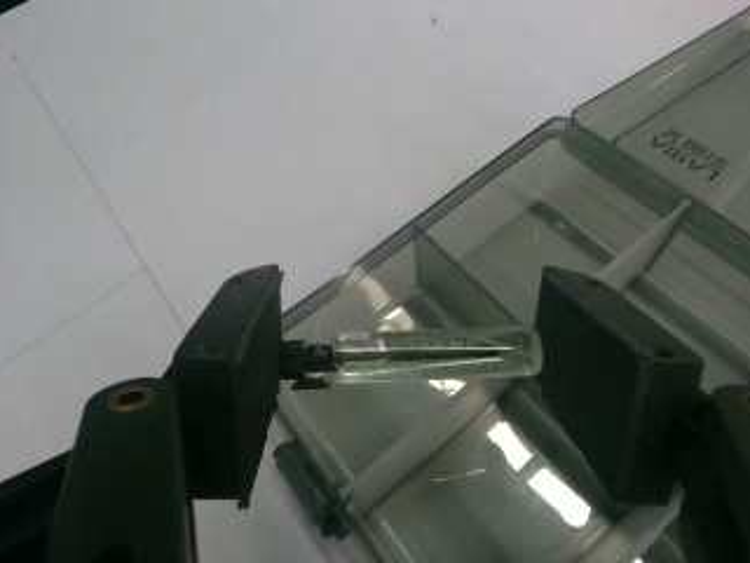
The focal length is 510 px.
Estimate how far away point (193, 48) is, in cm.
28.4
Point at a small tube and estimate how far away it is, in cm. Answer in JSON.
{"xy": [467, 355], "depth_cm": 8.4}
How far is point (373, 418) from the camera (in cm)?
16.9
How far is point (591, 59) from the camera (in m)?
0.239
